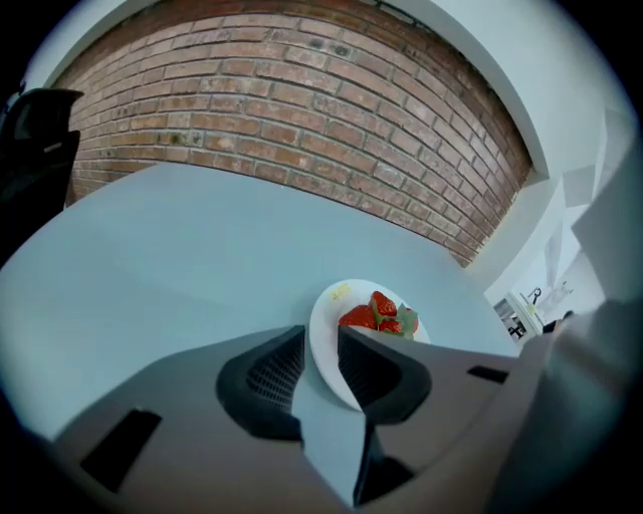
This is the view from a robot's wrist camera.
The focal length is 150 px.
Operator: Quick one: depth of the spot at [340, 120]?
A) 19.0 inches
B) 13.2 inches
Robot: B) 13.2 inches
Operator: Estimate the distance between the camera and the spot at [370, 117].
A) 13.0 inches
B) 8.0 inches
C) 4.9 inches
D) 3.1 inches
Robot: A) 13.0 inches
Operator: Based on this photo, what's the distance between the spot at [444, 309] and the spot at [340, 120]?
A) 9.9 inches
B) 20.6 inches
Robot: B) 20.6 inches
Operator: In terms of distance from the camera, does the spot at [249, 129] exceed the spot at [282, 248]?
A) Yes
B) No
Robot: A) Yes
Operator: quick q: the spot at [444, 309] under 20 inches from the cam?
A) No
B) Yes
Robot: B) Yes
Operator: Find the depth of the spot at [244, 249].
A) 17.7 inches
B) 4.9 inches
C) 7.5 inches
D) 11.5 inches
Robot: C) 7.5 inches
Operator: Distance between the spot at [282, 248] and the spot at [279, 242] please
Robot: 0.6 inches
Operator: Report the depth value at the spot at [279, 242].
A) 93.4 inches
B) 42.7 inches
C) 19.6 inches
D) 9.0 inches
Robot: D) 9.0 inches
